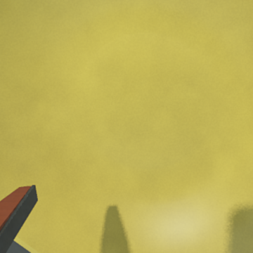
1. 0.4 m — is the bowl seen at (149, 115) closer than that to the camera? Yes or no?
Yes.
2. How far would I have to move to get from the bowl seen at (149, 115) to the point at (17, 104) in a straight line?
~0.072 m.
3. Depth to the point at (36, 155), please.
~0.168 m.
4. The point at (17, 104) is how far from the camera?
~0.159 m.
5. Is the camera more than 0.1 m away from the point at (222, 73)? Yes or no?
Yes.
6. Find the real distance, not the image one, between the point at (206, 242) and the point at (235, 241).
~0.016 m.
